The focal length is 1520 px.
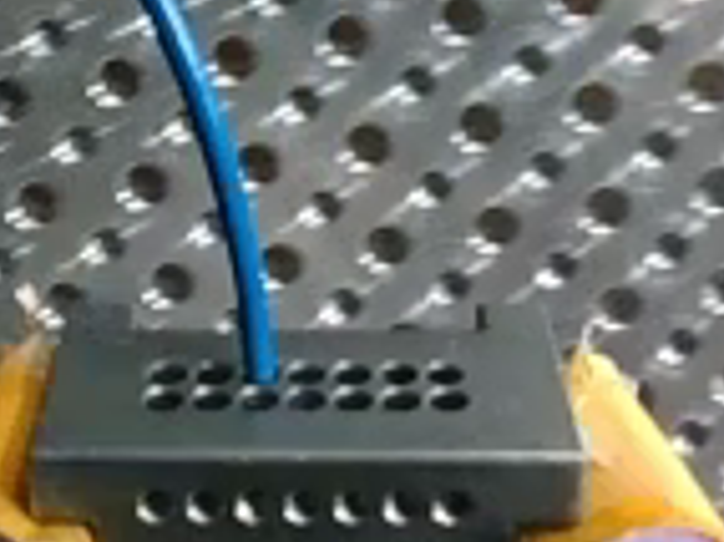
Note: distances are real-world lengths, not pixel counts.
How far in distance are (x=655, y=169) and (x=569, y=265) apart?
0.024 metres

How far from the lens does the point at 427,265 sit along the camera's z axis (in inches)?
10.93

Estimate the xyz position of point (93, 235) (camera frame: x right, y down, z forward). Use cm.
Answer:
(-4.8, -0.6, 27.2)

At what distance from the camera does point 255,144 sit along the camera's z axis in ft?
0.876

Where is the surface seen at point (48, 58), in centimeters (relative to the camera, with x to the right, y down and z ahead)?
(-5.3, -3.6, 25.6)

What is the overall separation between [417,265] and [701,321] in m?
0.054

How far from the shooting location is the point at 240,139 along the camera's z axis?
26.5 cm

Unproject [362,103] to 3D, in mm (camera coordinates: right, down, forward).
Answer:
(0, -29, 263)

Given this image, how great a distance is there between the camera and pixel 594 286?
0.924ft

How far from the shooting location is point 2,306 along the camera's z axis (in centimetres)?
27.5

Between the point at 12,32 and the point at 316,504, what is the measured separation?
15.9 centimetres

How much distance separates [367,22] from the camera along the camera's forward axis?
0.257 metres

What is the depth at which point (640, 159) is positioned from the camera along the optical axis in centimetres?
27.2

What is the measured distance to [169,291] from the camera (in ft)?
0.911

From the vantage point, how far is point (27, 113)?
0.260 metres
